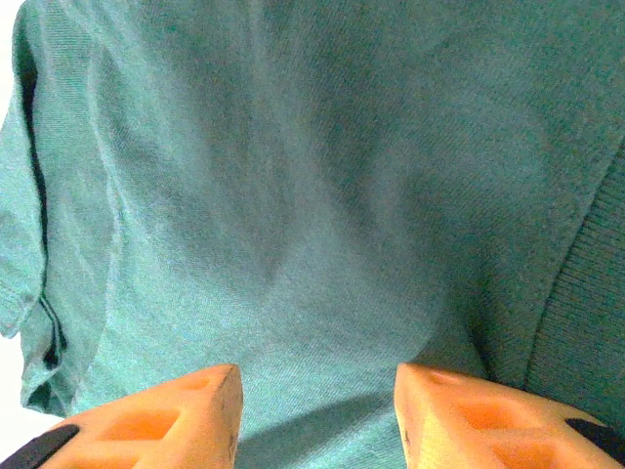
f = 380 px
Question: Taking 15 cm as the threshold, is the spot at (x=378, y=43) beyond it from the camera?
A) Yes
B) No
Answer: B

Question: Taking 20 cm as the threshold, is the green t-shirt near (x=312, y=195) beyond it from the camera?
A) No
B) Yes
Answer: A

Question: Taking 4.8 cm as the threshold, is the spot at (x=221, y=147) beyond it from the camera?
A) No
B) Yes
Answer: B

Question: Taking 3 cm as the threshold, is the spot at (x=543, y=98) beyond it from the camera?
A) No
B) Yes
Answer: B

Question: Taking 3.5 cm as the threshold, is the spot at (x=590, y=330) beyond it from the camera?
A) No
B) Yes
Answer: B

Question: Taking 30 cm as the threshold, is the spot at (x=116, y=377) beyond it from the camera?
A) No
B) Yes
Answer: A

